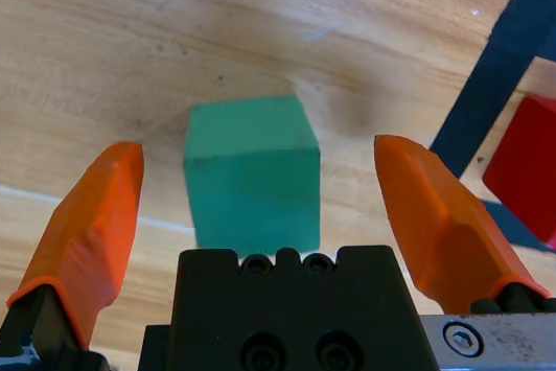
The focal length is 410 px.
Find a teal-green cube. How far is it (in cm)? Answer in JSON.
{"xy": [252, 159], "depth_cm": 11.7}
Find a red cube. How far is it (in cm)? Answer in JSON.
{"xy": [526, 175], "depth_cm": 15.1}
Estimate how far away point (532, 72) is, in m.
0.151
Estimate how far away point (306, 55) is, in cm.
14.7
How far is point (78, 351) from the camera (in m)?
0.083
